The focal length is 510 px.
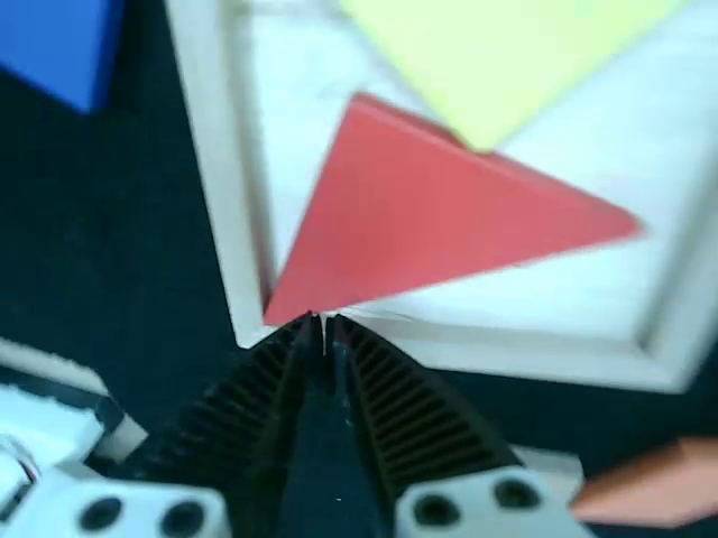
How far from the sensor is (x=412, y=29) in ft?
0.329

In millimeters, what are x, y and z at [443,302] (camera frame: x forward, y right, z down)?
(138, 25, 11)

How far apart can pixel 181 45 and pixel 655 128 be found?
10.1 cm

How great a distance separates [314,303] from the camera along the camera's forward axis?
5.69 inches

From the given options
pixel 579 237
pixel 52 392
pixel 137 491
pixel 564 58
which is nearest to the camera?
pixel 137 491

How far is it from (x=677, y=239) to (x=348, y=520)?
15.9cm

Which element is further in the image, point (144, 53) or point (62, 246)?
point (62, 246)

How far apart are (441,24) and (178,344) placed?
120 millimetres

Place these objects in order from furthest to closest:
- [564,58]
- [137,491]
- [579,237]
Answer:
[579,237], [564,58], [137,491]

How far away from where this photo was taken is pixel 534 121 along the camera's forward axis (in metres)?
0.108

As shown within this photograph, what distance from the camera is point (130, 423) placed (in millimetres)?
192

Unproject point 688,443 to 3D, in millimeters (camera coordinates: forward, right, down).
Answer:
(151, 100, 54)

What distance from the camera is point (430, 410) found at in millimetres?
98

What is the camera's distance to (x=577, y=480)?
16.5 centimetres

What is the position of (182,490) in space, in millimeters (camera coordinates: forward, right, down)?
(77, -26, 35)

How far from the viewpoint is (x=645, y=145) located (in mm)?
107

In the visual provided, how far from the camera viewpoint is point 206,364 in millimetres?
166

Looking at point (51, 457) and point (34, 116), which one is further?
point (51, 457)

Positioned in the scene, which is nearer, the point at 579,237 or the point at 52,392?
the point at 579,237

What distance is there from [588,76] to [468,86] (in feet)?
0.077

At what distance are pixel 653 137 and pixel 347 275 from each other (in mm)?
77

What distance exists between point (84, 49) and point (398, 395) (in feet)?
0.327

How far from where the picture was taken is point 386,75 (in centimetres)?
10.8
